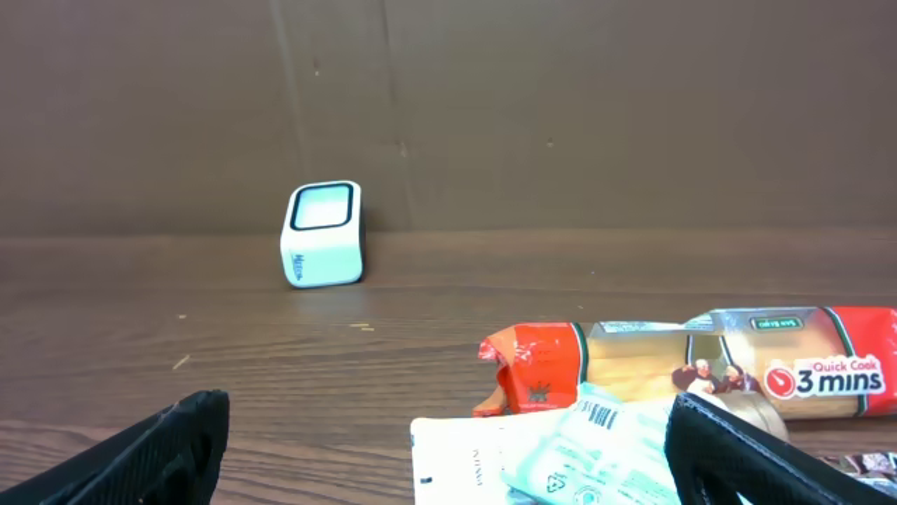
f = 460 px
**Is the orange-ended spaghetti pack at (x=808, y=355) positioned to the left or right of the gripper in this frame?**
right

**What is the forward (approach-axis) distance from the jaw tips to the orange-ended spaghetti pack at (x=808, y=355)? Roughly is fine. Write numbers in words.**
seven inches

